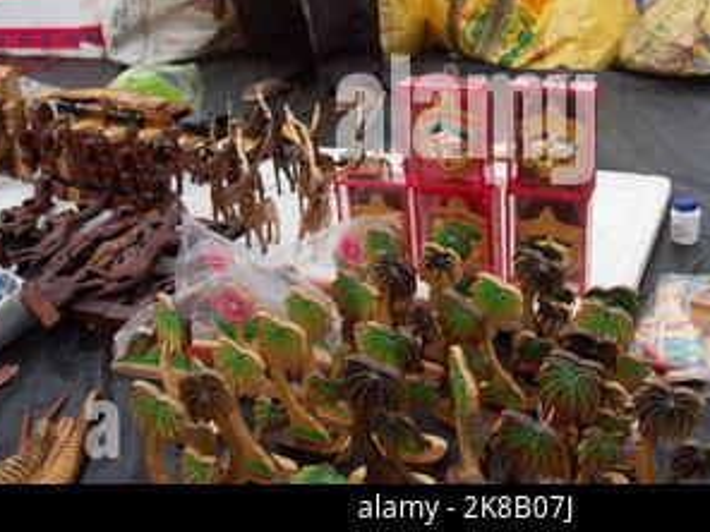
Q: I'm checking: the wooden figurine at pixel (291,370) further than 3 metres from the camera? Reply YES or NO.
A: NO
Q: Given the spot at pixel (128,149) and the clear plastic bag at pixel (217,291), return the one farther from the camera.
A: the spot at pixel (128,149)
